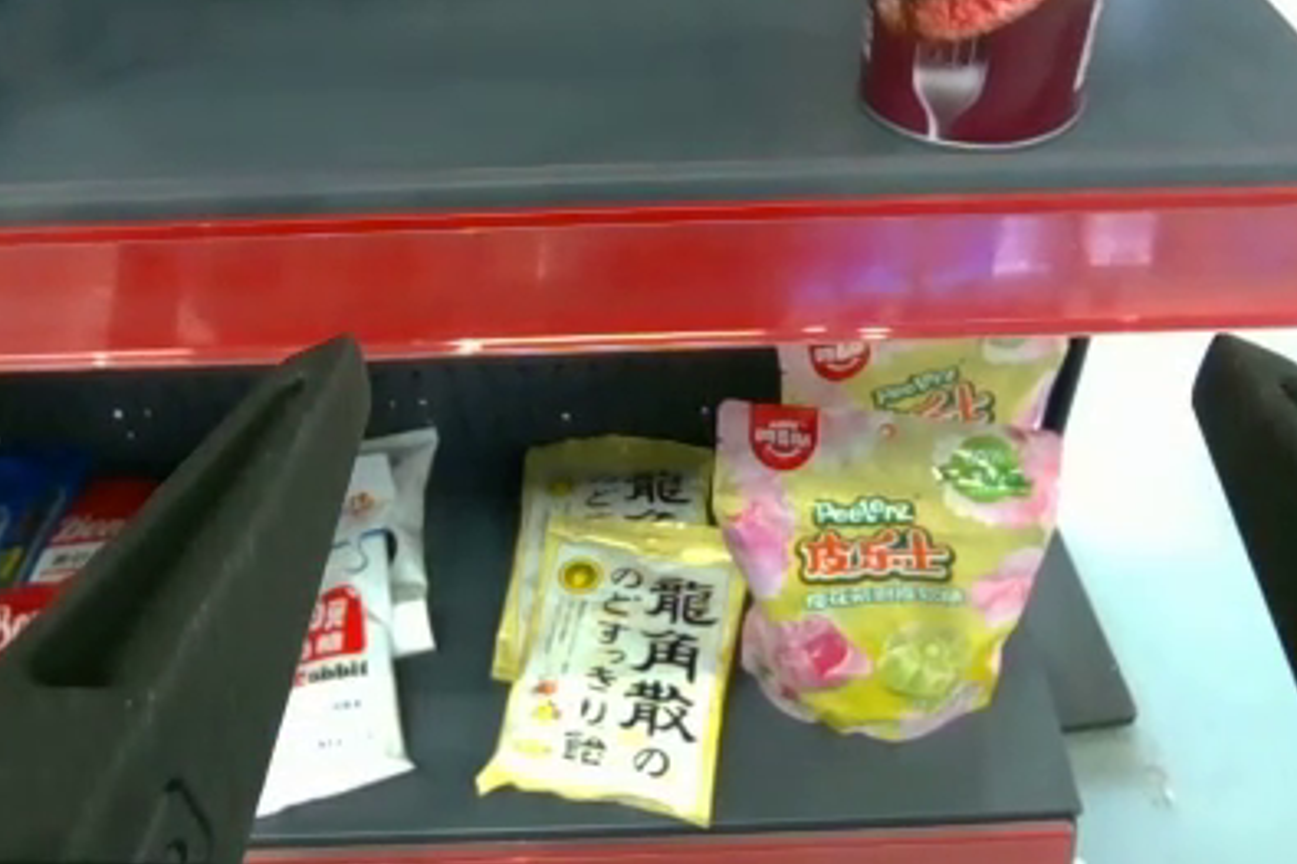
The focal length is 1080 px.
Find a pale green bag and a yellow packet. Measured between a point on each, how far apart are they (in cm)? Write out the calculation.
Pale green bag: at (911, 556), depth ≈ 55.4 cm
Yellow packet: at (651, 629), depth ≈ 65.6 cm
Difference across the image ≈ 14.8 cm
Depth difference = 65.6 - 55.4 = 10.2 cm
Straight-line distance = sqrt(difference across the image^2 + depth difference^2) = sqrt(14.8^2 + 10.2^2) = 18.0 cm
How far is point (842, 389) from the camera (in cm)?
55.1
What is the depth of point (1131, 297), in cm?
29.7
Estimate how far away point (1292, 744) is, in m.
1.143
